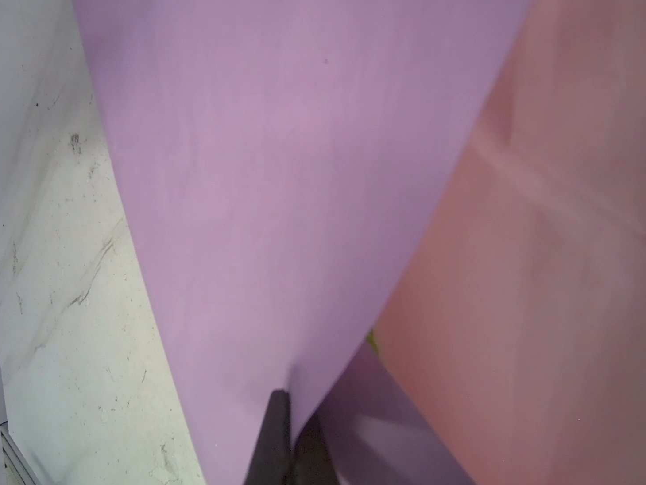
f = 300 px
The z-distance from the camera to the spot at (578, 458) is 3.5 inches.
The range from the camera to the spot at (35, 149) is 10.4 inches.
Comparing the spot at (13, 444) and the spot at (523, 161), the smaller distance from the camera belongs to the spot at (523, 161).
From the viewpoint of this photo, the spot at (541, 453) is 3.6 inches away.
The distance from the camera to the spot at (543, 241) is 3.3 inches.
